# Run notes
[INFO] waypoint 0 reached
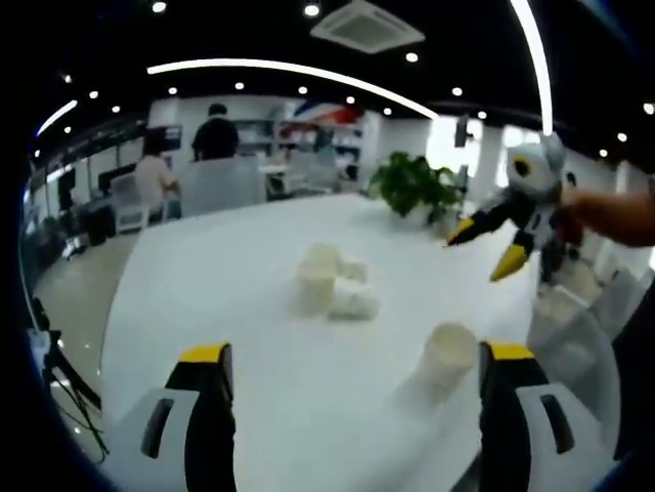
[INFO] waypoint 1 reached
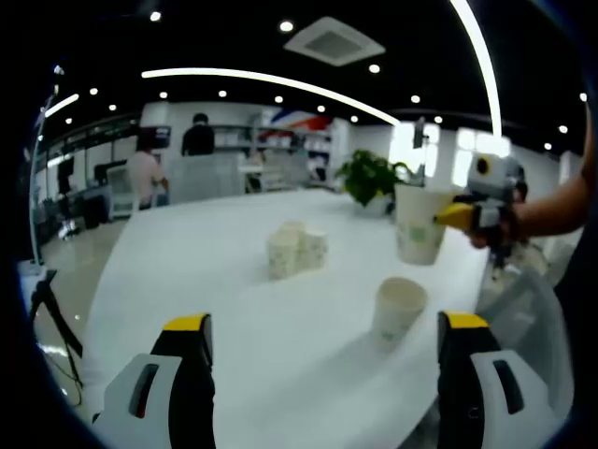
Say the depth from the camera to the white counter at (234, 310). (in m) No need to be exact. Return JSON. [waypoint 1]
{"value_m": 0.30}
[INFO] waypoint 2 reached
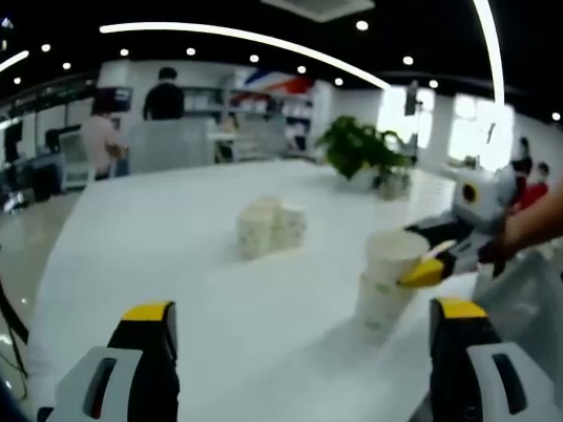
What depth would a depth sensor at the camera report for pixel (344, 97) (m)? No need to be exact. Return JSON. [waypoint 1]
{"value_m": 3.89}
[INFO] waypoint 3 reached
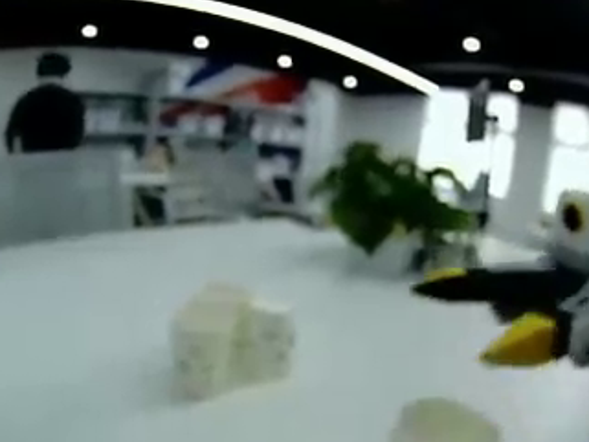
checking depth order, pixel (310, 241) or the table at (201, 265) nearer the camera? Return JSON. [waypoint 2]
{"value": "table at (201, 265)"}
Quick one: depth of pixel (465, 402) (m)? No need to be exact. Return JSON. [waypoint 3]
{"value_m": 0.40}
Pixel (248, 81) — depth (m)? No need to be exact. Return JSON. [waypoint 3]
{"value_m": 5.97}
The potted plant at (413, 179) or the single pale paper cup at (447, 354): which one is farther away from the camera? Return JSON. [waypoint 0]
{"value": "potted plant"}
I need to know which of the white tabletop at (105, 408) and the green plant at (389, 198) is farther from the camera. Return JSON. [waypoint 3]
{"value": "green plant"}
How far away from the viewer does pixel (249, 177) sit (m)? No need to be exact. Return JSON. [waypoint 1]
{"value_m": 2.81}
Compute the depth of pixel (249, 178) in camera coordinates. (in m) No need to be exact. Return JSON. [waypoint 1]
{"value_m": 2.80}
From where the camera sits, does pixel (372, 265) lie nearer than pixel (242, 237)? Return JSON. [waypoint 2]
{"value": true}
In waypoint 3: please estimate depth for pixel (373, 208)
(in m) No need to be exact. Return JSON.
{"value_m": 0.84}
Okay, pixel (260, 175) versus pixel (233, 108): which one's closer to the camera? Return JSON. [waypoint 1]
{"value": "pixel (260, 175)"}
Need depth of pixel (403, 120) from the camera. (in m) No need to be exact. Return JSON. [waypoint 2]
{"value_m": 4.83}
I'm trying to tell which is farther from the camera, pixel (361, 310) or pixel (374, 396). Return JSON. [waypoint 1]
{"value": "pixel (361, 310)"}
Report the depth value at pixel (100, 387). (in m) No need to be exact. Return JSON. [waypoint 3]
{"value_m": 0.36}
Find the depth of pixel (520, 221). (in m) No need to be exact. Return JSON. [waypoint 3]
{"value_m": 4.92}
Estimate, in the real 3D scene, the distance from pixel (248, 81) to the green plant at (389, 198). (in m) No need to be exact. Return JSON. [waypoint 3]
{"value_m": 5.69}
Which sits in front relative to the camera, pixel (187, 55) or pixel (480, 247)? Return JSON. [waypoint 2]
{"value": "pixel (480, 247)"}
